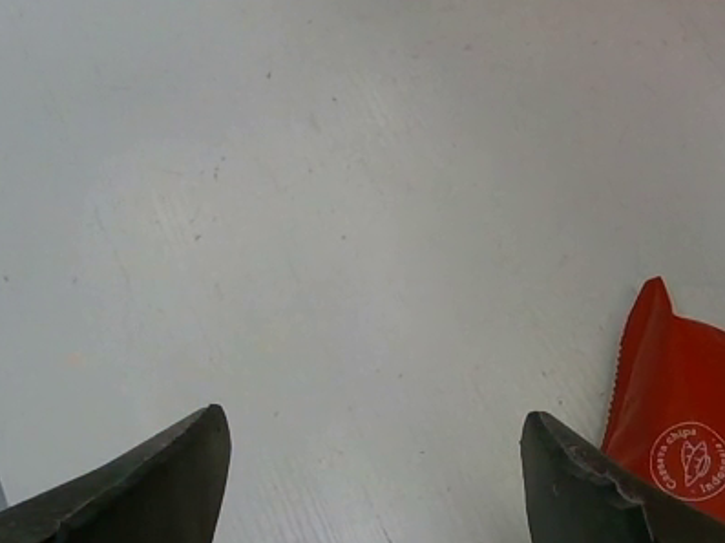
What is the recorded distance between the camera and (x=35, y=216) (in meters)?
0.376

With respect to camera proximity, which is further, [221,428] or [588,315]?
[588,315]

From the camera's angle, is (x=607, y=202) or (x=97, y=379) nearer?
(x=607, y=202)

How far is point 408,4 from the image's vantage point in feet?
1.208

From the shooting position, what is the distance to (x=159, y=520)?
0.107m

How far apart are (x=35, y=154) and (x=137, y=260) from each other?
88mm

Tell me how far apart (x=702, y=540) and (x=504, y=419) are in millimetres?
222

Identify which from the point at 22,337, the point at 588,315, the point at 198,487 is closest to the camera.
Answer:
the point at 198,487

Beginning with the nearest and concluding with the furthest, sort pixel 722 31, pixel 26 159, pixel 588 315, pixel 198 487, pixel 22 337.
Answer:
pixel 198 487 < pixel 588 315 < pixel 722 31 < pixel 22 337 < pixel 26 159

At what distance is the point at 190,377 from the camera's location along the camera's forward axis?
1.087 ft

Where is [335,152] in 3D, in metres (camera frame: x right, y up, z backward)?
(-0.013, 0.056, -0.351)

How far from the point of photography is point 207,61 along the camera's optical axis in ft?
1.255

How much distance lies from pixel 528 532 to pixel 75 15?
35.4 centimetres

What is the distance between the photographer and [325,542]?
29.5 cm

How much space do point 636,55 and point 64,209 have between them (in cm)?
28.8

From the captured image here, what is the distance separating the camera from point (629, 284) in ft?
0.992

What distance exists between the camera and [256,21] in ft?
1.260

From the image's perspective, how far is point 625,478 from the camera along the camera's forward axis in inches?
3.96

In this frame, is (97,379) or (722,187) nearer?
(722,187)

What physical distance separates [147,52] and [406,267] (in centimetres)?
18.5

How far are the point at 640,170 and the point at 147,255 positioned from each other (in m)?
0.234

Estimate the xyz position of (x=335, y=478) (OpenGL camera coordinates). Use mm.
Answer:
(-12, -89, -303)

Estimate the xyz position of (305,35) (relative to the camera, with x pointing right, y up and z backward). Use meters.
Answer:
(-0.028, 0.117, -0.375)
